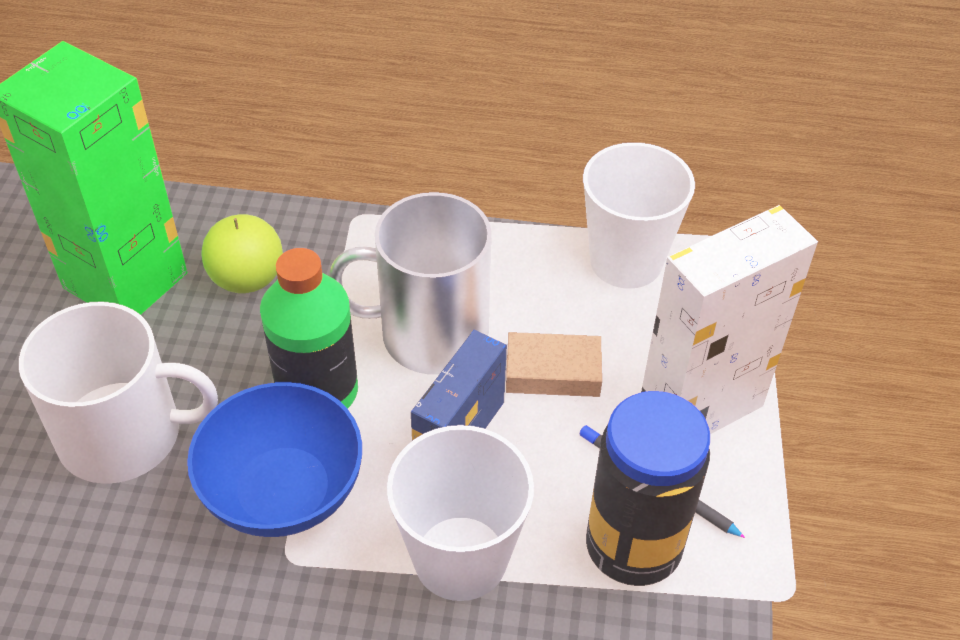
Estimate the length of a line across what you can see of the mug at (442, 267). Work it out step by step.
True size ≈ 11.4 cm
Edge pixels: (382, 325), (489, 223)
Size in the image = √((489 − 382)² + (325 − 223)²) = 148 px
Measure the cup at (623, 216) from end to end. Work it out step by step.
True size ≈ 11.4 cm
Edge pixels: (599, 277), (653, 145)
Size in the image = √((653 − 599)² + (277 − 145)²) = 143 px
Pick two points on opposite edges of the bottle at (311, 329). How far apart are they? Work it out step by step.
True size ≈ 5.9 cm
Edge pixels: (264, 334), (351, 325)
Size in the image = √((351 − 264)² + (334 − 325)²) = 87 px
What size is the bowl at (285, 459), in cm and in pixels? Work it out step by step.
True size ≈ 11.7 cm
Edge pixels: (188, 459), (361, 459)
Size in the image = 361 − 188 = 173 px
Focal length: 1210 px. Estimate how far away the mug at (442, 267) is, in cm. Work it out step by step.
Depth = focal length × true size ÷ size in the image = 1210 × 11.4 ÷ 148 = 93.2 cm
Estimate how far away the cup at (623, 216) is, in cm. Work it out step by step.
Depth = focal length × true size ÷ size in the image = 1210 × 11.4 ÷ 143 = 96.5 cm
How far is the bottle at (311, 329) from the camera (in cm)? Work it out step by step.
Depth = focal length × true size ÷ size in the image = 1210 × 5.9 ÷ 87 = 82.1 cm
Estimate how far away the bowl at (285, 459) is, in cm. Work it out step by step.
Depth = focal length × true size ÷ size in the image = 1210 × 11.7 ÷ 173 = 81.8 cm
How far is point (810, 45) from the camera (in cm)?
229.9
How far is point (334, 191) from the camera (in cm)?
203.3
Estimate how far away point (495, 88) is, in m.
2.21
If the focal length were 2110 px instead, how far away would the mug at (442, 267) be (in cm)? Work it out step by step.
Depth = focal length × true size ÷ size in the image = 2110 × 11.4 ÷ 148 = 162.5 cm
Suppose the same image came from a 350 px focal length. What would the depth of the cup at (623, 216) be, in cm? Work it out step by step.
Depth = focal length × true size ÷ size in the image = 350 × 11.4 ÷ 143 = 27.9 cm
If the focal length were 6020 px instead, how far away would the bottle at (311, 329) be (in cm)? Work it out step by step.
Depth = focal length × true size ÷ size in the image = 6020 × 5.9 ÷ 87 = 408.3 cm
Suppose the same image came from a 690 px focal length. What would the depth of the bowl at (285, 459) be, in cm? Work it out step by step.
Depth = focal length × true size ÷ size in the image = 690 × 11.7 ÷ 173 = 46.7 cm
